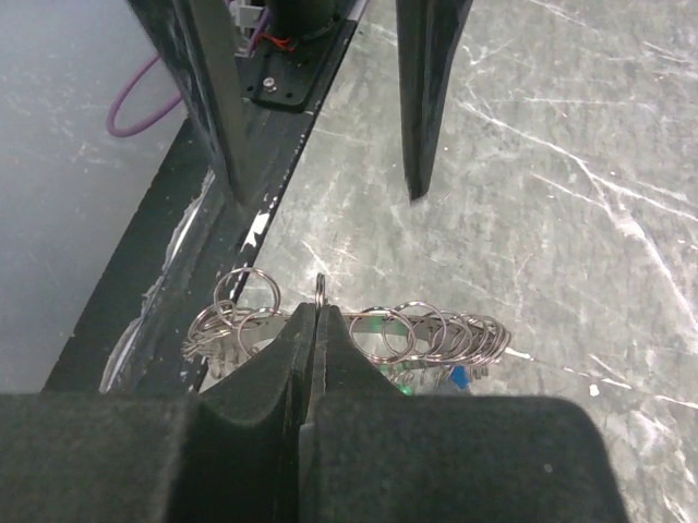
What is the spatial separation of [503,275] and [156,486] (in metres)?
0.336

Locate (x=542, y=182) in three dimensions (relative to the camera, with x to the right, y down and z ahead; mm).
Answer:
(148, -61, 366)

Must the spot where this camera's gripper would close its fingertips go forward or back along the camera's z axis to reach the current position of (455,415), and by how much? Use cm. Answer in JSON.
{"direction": "back", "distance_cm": 11.6}

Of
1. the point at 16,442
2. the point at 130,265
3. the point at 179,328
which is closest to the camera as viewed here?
the point at 16,442

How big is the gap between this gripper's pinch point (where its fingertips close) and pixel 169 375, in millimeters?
242

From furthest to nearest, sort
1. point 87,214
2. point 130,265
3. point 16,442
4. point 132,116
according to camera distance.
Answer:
point 132,116 → point 87,214 → point 130,265 → point 16,442

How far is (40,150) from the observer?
0.449m

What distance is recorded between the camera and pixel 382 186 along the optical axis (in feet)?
1.261

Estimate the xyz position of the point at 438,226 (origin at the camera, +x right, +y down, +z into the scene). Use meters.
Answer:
(0.069, -0.027, 0.364)

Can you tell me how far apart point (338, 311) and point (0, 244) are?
1.364 feet

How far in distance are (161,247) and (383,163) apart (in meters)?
0.195

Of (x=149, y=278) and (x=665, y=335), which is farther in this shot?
(x=149, y=278)

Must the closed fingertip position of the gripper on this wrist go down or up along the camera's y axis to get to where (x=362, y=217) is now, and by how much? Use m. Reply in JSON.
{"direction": "up", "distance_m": 0.053}

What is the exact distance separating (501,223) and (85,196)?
0.359 meters

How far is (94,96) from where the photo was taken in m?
0.467

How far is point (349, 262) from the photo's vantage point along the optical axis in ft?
1.191

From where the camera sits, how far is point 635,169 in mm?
359

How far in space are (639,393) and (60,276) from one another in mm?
441

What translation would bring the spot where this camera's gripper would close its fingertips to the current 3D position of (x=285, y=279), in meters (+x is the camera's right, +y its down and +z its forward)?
(-0.040, -0.004, 0.216)

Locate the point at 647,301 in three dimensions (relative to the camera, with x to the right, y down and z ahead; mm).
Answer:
(201, 27, 322)

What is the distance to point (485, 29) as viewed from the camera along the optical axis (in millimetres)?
432

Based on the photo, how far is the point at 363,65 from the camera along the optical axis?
43.6 cm

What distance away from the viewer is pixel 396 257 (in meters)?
0.359

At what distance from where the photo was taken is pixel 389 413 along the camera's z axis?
33mm

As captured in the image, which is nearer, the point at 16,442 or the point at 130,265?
the point at 16,442

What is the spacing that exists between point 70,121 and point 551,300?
46.6 cm

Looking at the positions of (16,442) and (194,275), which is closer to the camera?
(16,442)
